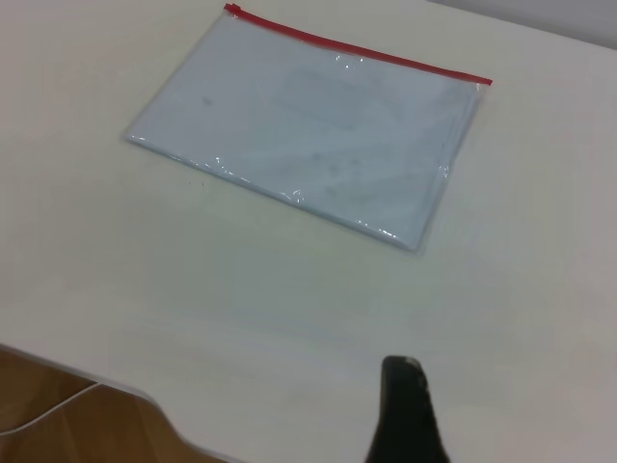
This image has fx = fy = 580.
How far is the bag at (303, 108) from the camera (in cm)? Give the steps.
Physical size ≈ 31.4 cm
Opposite edges: (183, 62), (452, 166)
Apparent size = √((452 - 183)² + (166 - 62)²) = 288 px
Distance = focal length × physical size / apparent size = 580 × 31.4 / 288 = 63.2 cm
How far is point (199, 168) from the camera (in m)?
0.579
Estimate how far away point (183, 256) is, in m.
0.526
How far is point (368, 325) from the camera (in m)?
0.500
